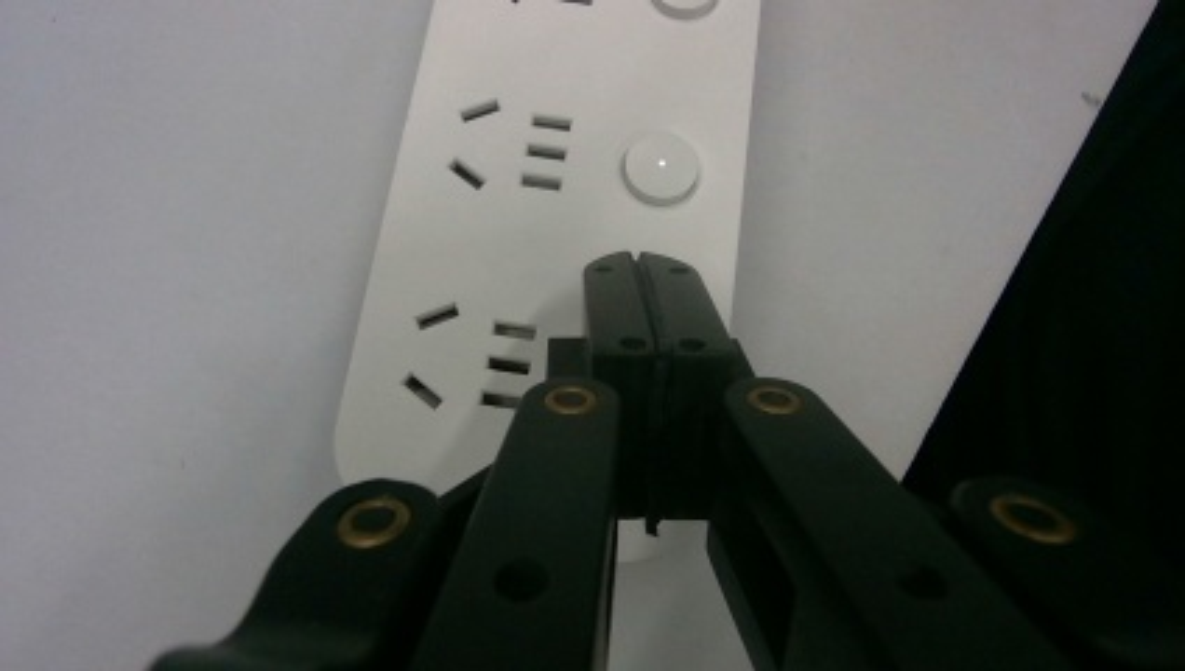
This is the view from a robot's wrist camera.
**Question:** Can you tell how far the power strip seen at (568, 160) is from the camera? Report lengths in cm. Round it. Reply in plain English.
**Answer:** Looking through the camera, the power strip seen at (568, 160) is about 12 cm away.

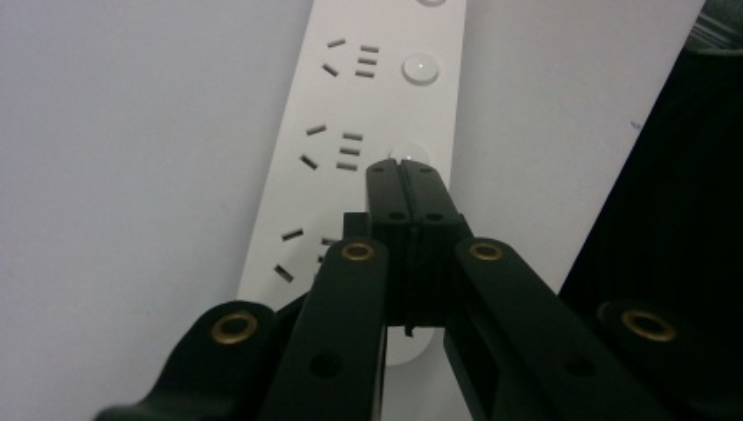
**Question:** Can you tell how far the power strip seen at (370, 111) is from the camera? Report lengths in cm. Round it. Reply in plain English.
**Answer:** Looking through the camera, the power strip seen at (370, 111) is about 15 cm away.

